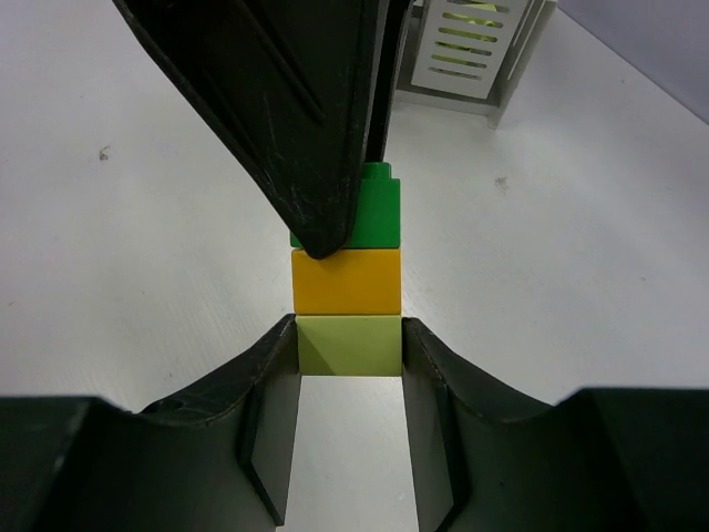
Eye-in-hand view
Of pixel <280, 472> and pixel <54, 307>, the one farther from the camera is pixel <54, 307>.
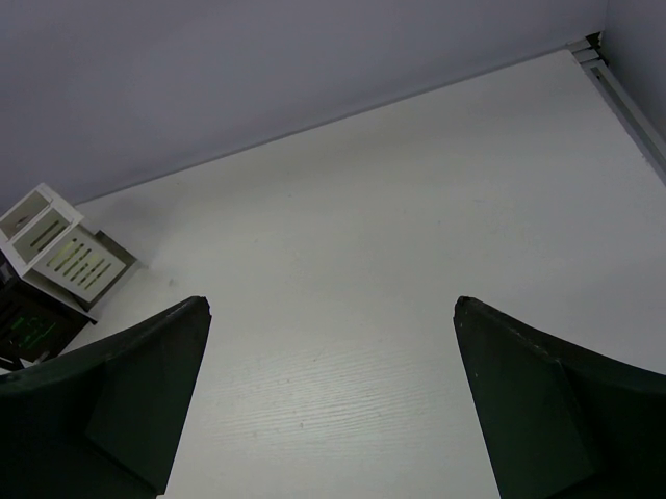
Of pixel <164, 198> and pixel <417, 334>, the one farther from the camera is pixel <164, 198>.
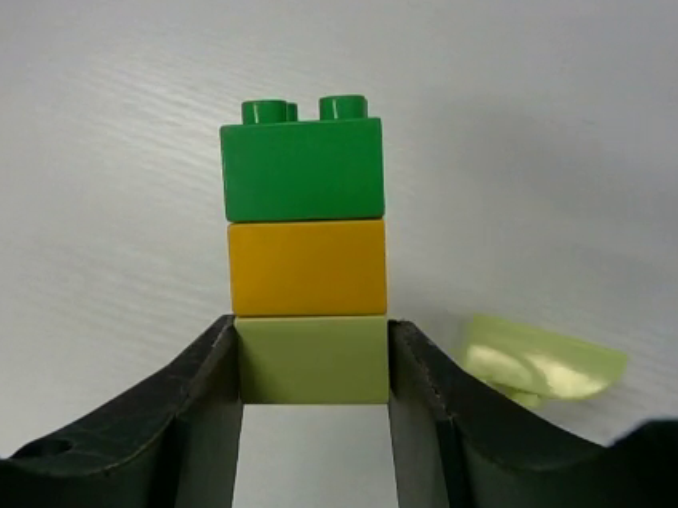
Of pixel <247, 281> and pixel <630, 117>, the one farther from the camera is pixel <630, 117>.
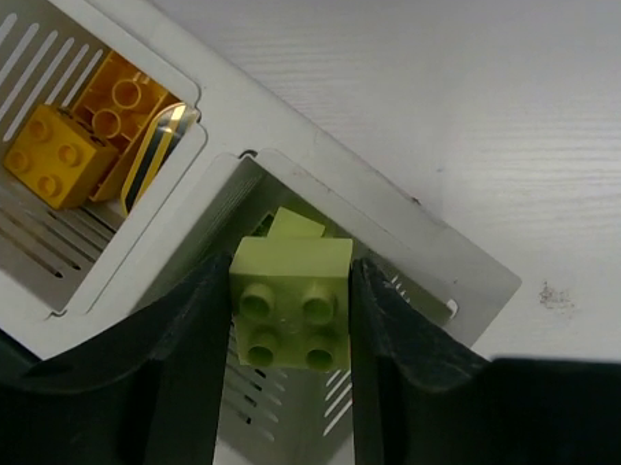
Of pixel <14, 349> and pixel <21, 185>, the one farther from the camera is pixel <21, 185>.
